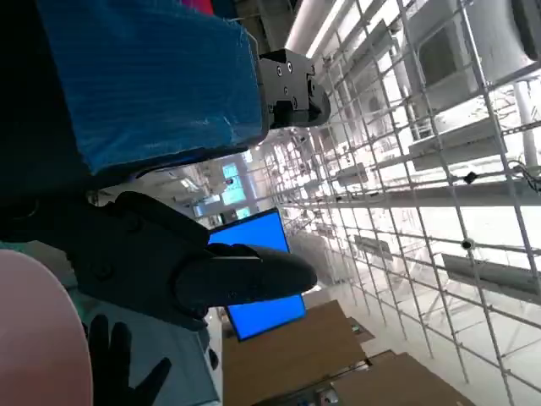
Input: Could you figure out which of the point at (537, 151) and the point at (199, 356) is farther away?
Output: The point at (537, 151)
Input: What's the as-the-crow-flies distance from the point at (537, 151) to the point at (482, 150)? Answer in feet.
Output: 1.4 feet
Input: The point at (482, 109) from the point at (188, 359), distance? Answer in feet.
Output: 9.3 feet
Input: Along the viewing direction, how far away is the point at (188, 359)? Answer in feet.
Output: 3.5 feet
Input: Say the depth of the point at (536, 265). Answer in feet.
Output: 8.5 feet
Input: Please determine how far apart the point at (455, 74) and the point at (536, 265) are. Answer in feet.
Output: 5.5 feet
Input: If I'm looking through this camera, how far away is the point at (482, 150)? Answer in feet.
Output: 9.0 feet
